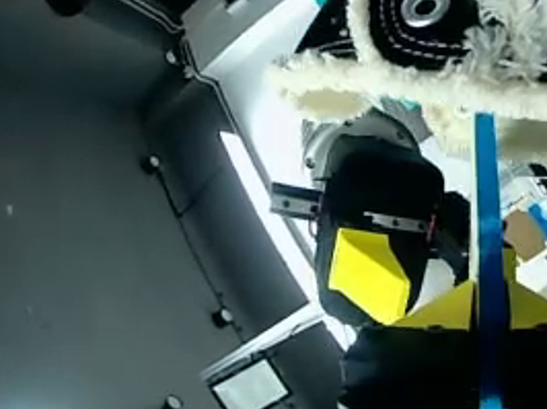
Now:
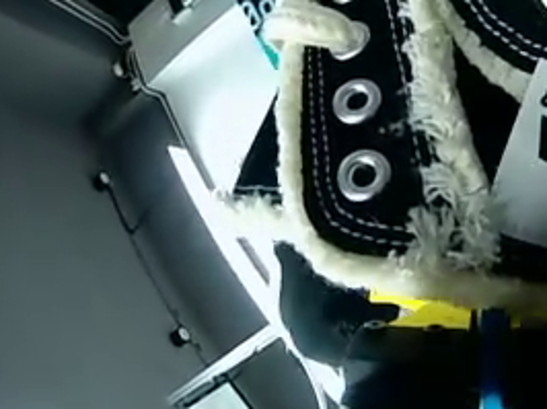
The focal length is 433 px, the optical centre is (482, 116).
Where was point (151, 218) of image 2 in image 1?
[200, 202]
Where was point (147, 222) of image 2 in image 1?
[195, 206]
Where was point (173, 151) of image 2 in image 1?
[225, 136]
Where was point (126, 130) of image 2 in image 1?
[178, 116]
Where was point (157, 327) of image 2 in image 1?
[198, 307]
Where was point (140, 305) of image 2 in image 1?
[184, 285]
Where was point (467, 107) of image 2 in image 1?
out of view
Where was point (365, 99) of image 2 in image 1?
out of view
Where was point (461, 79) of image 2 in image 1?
out of view
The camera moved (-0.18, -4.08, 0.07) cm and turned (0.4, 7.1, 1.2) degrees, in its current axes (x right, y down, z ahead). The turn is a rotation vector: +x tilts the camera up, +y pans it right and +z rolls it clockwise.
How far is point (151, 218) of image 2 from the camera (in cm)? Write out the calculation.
Match in image 1: (200, 202)
Lens distortion: too large to triangulate
Depth ≈ 267.3 cm
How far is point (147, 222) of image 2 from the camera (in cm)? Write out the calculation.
Match in image 1: (195, 206)
Lens distortion: too large to triangulate
Depth ≈ 264.6 cm
